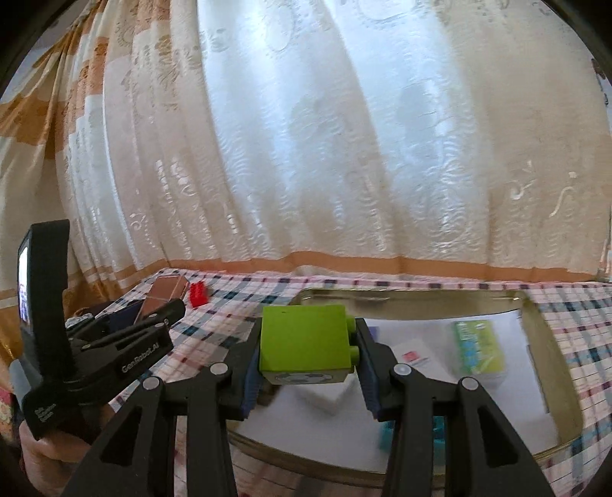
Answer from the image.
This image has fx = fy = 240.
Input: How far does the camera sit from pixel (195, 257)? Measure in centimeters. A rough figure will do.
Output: I'd say 54 centimeters.
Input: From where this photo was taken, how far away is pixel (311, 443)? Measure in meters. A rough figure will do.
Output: Depth: 0.15 meters.
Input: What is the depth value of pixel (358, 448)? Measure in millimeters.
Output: Looks like 139 millimeters.
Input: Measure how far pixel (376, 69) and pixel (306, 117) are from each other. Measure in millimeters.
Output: Somewhere around 132 millimeters.
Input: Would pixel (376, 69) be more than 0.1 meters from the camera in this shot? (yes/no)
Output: yes
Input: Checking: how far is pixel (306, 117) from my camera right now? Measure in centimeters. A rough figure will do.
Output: The depth is 31 centimeters.
